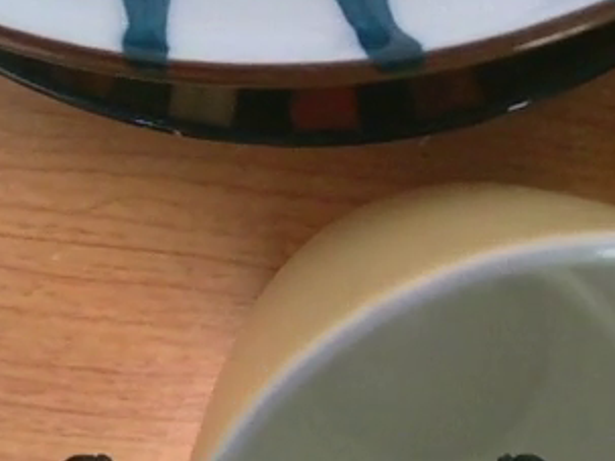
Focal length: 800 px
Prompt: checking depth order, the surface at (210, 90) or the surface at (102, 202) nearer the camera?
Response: the surface at (210, 90)

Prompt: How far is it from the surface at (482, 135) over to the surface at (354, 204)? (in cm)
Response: 3.0 cm

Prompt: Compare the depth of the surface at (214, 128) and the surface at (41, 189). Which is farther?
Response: the surface at (41, 189)

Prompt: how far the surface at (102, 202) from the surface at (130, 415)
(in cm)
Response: 4.7 cm

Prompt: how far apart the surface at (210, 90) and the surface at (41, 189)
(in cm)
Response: 5.1 cm

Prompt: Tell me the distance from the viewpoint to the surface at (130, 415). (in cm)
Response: 17.5 cm

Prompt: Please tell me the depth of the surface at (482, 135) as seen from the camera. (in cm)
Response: 16.5 cm

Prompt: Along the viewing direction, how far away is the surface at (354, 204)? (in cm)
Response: 16.7 cm

